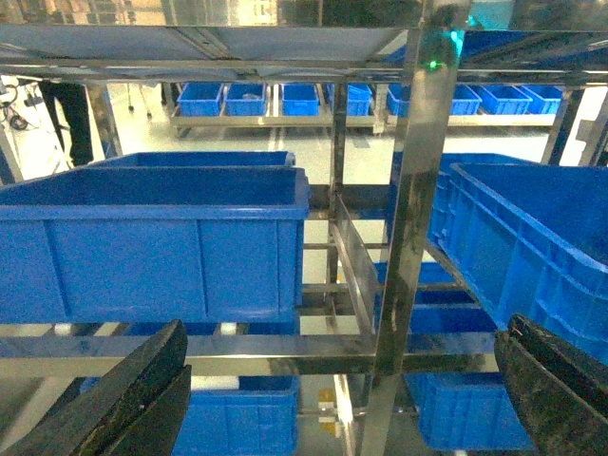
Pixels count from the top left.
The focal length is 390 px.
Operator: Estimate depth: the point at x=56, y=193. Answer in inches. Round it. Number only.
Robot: 28
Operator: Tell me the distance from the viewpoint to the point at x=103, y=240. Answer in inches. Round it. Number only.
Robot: 19
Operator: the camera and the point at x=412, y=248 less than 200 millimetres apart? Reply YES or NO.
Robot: NO
